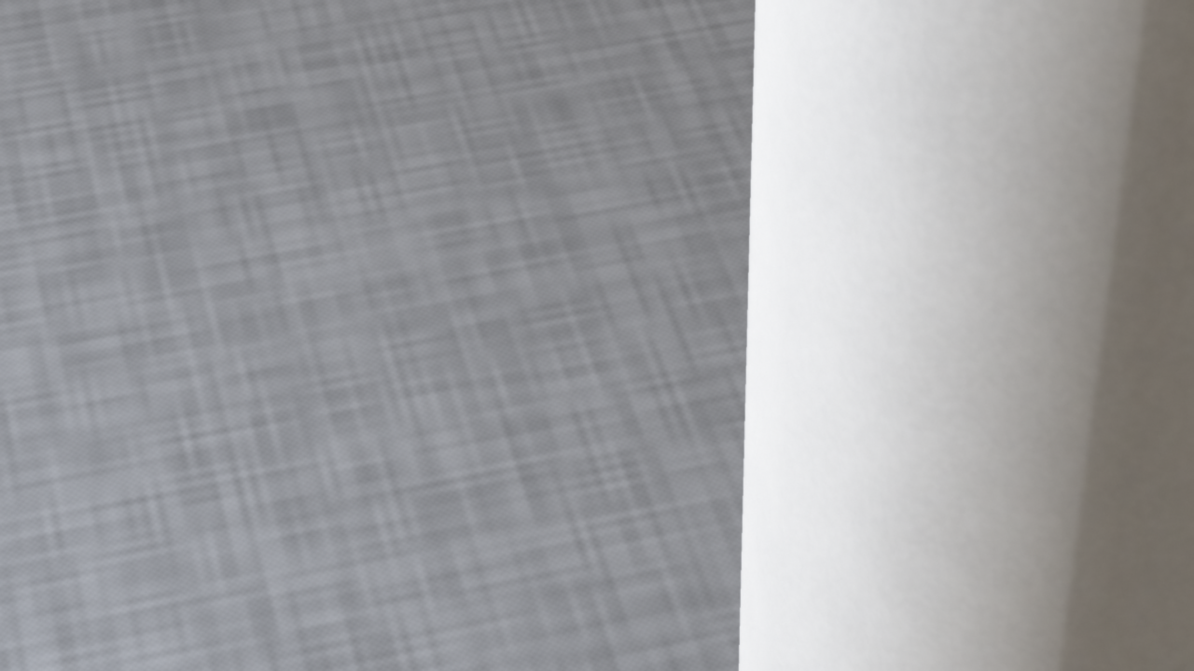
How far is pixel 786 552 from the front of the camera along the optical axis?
0.962 ft

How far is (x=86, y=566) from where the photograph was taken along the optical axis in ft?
3.383

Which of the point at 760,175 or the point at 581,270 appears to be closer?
the point at 760,175

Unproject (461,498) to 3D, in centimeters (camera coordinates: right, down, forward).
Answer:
(-4.7, 5.6, 105.3)

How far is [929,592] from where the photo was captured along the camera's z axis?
277 mm

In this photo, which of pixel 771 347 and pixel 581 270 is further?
pixel 581 270

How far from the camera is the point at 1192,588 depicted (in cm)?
26.7

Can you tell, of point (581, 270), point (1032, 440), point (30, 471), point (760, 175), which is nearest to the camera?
point (1032, 440)

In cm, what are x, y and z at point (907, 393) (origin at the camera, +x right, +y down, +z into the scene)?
(2.7, 0.5, 26.3)

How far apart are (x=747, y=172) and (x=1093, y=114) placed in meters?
0.936

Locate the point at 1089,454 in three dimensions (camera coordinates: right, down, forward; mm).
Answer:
(42, 10, 257)

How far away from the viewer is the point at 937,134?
24.3 cm

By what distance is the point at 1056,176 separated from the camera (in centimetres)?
24.0

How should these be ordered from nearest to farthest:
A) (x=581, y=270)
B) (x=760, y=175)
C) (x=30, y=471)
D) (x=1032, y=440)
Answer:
1. (x=1032, y=440)
2. (x=760, y=175)
3. (x=30, y=471)
4. (x=581, y=270)

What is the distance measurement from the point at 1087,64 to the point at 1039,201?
0.58 inches

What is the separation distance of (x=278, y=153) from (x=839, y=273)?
3.040ft

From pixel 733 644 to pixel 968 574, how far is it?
0.739 m

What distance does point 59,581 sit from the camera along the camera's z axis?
1.027m

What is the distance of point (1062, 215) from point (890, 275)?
20 millimetres

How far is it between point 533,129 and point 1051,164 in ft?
3.122

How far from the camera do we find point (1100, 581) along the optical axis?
26.7 centimetres

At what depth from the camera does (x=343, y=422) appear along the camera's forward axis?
1.078m
